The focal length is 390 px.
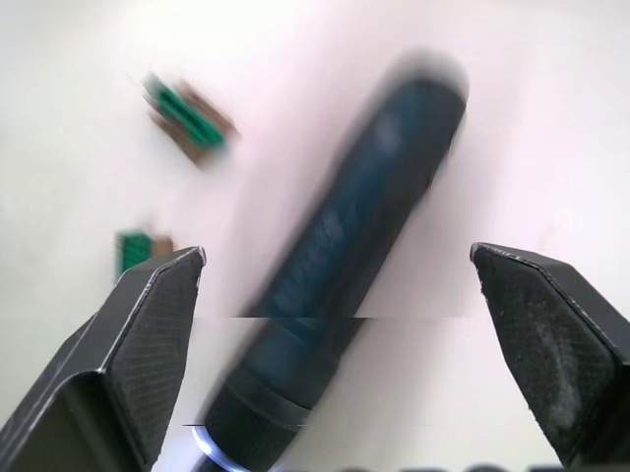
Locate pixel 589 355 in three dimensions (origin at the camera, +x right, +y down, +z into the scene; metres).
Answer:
(0.045, 0.020, 0.062)

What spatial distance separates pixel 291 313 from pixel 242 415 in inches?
1.58

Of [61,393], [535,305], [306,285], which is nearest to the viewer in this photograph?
[61,393]

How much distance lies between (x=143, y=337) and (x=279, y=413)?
86 millimetres

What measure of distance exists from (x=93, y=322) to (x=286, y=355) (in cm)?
8.7

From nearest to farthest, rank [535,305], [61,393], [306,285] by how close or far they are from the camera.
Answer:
1. [61,393]
2. [535,305]
3. [306,285]

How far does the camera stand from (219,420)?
140mm

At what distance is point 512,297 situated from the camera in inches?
3.30

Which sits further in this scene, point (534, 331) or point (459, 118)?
point (459, 118)

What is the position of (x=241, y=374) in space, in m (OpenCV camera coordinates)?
(-0.027, 0.052, 0.141)

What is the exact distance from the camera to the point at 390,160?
148 millimetres

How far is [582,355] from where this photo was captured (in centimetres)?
6.3

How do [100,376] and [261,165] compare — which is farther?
[261,165]

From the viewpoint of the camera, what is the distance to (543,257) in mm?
80

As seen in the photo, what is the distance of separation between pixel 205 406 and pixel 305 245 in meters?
0.081

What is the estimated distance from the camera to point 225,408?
0.140 meters

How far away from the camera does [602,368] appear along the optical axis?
59 millimetres

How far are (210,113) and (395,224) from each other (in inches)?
4.09

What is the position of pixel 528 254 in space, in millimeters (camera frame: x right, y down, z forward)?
(47, 4, 83)

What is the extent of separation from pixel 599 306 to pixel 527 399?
0.086 feet

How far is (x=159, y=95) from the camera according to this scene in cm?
17.3

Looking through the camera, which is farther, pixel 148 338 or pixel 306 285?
pixel 306 285

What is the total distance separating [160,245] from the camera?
175 millimetres
